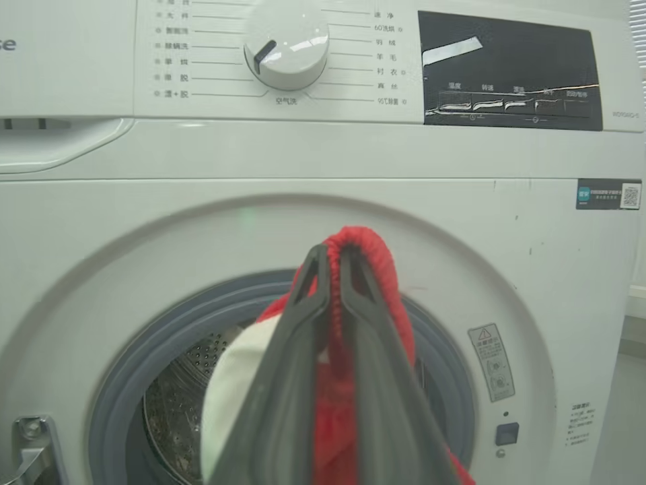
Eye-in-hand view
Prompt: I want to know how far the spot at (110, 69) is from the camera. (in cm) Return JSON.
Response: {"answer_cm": 21.7}

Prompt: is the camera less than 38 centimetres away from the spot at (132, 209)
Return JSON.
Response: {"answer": true}

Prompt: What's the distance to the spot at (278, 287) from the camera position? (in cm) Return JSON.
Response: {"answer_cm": 26.3}

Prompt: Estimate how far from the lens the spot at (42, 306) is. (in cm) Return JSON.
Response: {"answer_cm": 23.7}

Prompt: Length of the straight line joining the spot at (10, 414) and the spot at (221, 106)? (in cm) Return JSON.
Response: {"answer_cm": 29.0}

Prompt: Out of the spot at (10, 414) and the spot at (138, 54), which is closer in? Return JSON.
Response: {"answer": "spot at (138, 54)"}

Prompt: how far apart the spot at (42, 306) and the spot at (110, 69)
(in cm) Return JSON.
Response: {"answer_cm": 17.1}

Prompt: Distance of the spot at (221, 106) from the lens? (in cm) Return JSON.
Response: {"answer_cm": 22.7}

